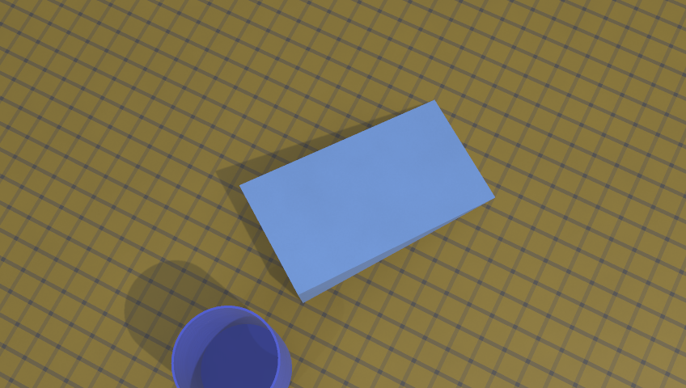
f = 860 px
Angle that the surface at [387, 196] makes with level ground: 14°
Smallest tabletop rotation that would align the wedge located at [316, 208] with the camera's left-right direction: 29°
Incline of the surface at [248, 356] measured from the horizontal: 0°
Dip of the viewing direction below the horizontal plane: 75°
